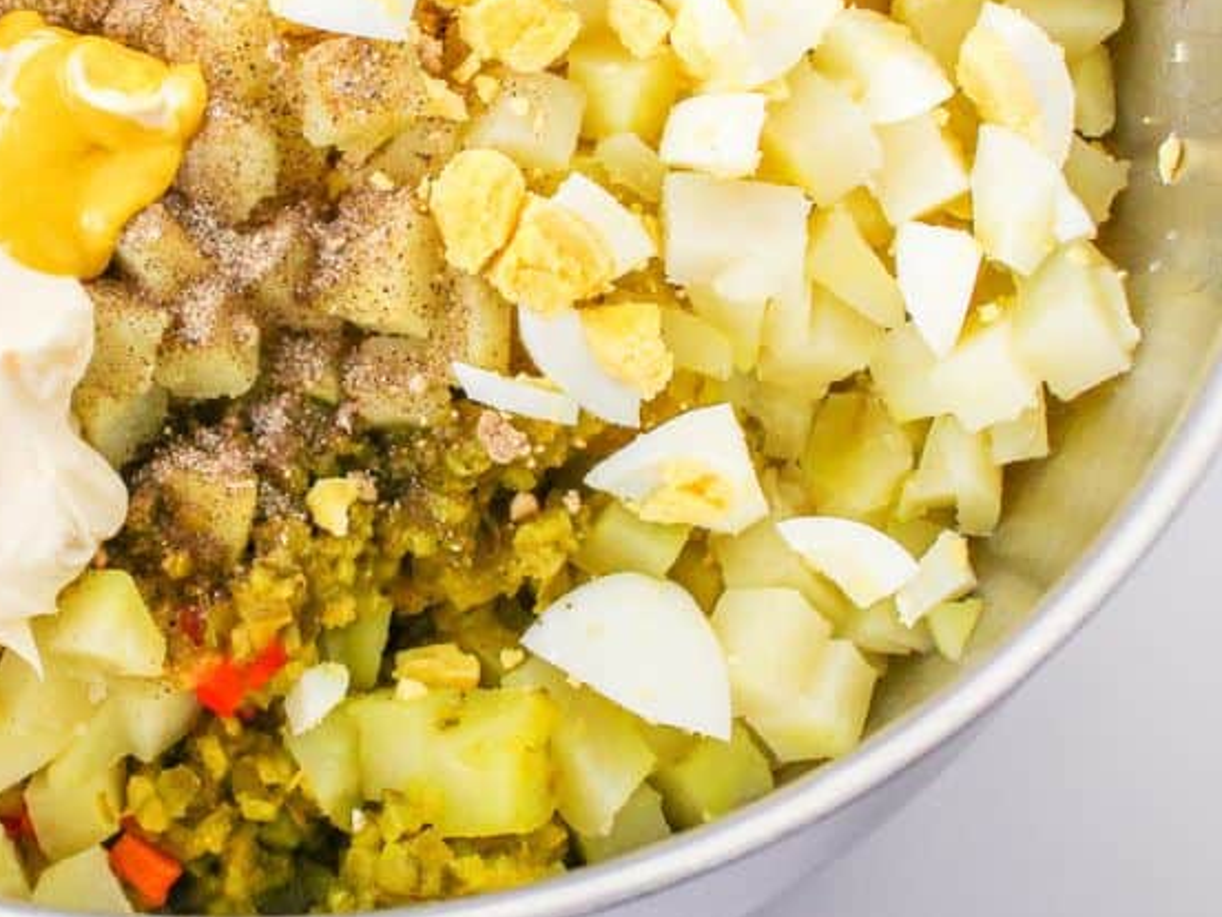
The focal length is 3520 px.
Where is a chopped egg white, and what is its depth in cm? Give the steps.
Position in the image: (638, 650)
Opposite edges: (552, 603), (729, 701)
Size in pixels = √((729 − 552)² + (701 − 603)²) = 202 px
True size ≈ 2.6 cm
Depth = focal length × true size ÷ size in pixels = 3520 × 2.6 ÷ 202 = 45.3 cm
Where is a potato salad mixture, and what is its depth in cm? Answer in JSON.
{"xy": [302, 231], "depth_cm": 46.8}
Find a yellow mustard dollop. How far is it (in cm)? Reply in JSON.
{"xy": [60, 140], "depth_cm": 46.7}
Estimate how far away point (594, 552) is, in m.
0.47
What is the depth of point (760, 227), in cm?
46.2
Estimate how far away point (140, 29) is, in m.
0.48
